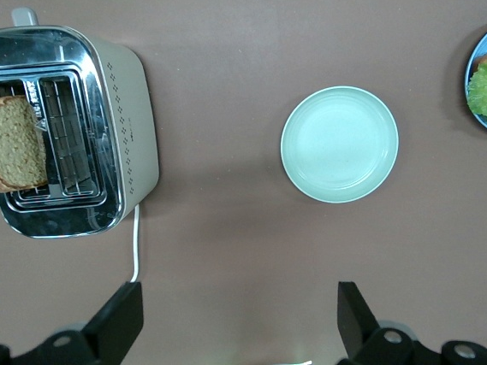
The toaster at (x=83, y=83) — depth? I need it in centimeters. 36.9cm.
Could you work out how far sideways the hand has to go to line up with the slice at (x=14, y=146)? I need it in centimeters. Left: 26.9cm.
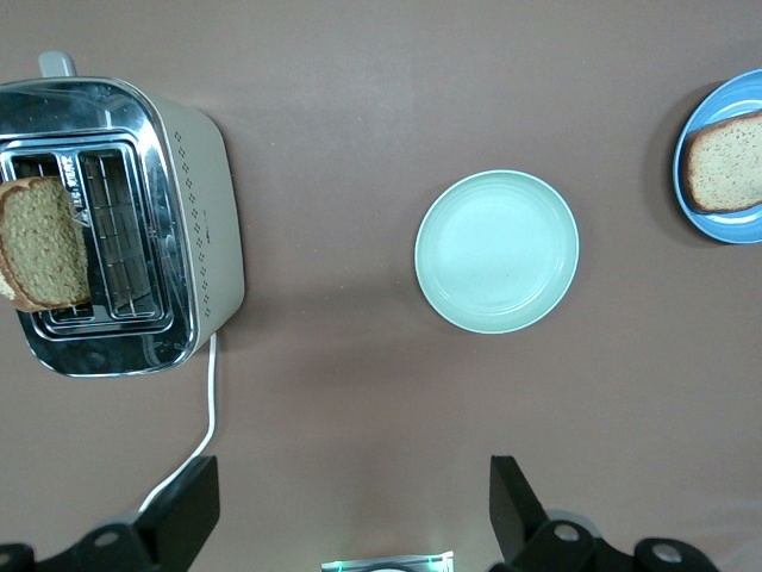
The slice at (x=43, y=255) — depth? I need it in centimeters. 36.5cm.
Could you work out how far sideways the hand has to go to line up with the toaster at (x=138, y=157)? I need it in centimeters. Left: 18.6cm.
